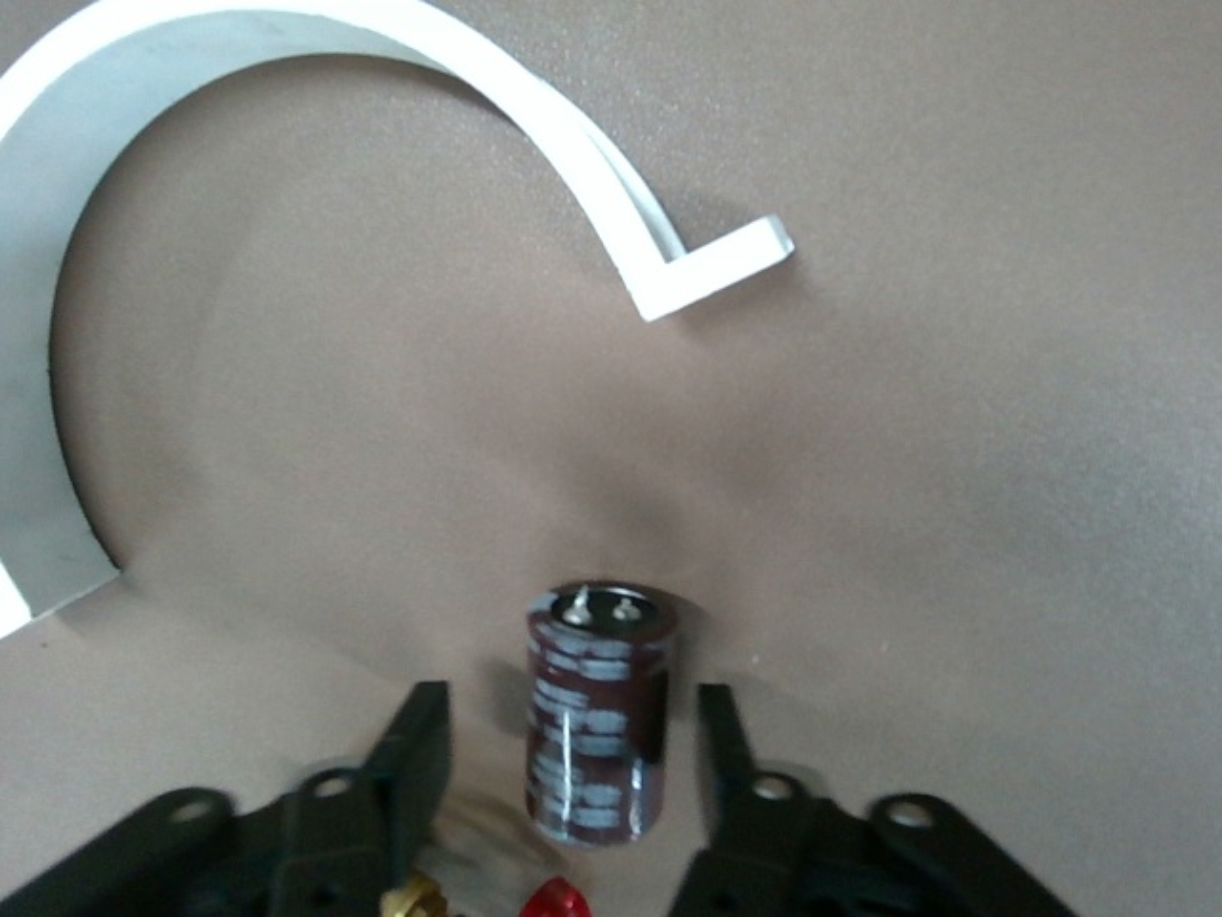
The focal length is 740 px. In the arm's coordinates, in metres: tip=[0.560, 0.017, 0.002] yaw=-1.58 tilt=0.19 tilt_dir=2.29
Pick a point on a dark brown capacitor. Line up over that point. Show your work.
Dark brown capacitor: pixel (594, 713)
Spot straight below the gripper: (570, 746)
Gap right in the image ~ 0.009 m
Gap up in the image ~ 0.019 m
Image right, in the arm's axes = (cos(yaw), sin(yaw)) = (cos(-1.58), sin(-1.58)) = (-0.009, -1.000)
Image up, in the arm's axes = (-sin(yaw), cos(yaw)) = (1.000, -0.009)
Move = gap right * image right + gap up * image up = 0.009 * (-0.009, -1.000) + 0.019 * (1.000, -0.009) = (0.019, -0.009) m
Target = tip + move = (0.560, 0.017) + (0.019, -0.009) = (0.579, 0.008) m
Length of the move = sqrt(0.019**2 + (-0.009)**2) = 0.021 m
Lined up already (within 0.02 m)? 0.021 >= 0.02, so no
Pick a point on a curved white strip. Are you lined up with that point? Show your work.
Curved white strip: pixel (316, 35)
Spot straight below the gripper: (570, 746)
Gap right in the image ~ -0.040 m
Gap up in the image ~ 0.144 m
Image right, in the arm's axes = (cos(yaw), sin(yaw)) = (cos(-1.58), sin(-1.58)) = (-0.009, -1.000)
Image up, in the arm's axes = (-sin(yaw), cos(yaw)) = (1.000, -0.009)
Move = gap right * image right + gap up * image up = -0.040 * (-0.009, -1.000) + 0.144 * (1.000, -0.009) = (0.144, 0.039) m
Target = tip + move = (0.560, 0.017) + (0.144, 0.039) = (0.704, 0.056) m
Length of the move = sqrt(0.144**2 + 0.039**2) = 0.149 m
Lined up (within 0.02 m)? 0.149 >= 0.02, so no
